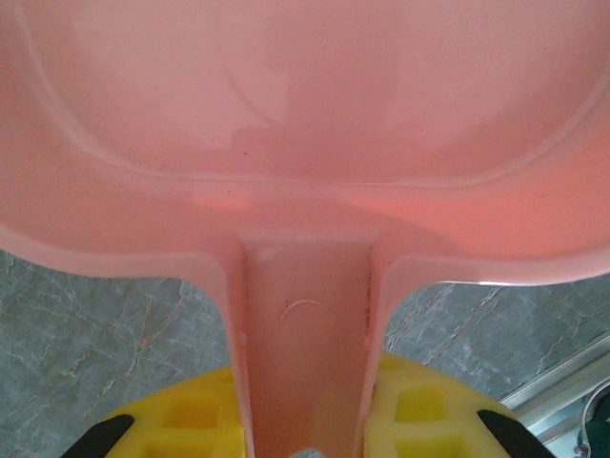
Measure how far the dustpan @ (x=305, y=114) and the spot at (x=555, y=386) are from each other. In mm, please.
Approximately 276 millimeters.
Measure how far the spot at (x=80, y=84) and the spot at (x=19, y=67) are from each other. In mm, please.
Approximately 10 millimeters.
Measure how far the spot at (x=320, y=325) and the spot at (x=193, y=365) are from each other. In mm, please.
Approximately 219 millimeters.
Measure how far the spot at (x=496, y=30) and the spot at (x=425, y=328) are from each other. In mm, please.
Approximately 208 millimeters.
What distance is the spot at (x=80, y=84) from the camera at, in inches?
About 3 inches from the camera.
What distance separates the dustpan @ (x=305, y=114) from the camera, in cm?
That's 8 centimeters.
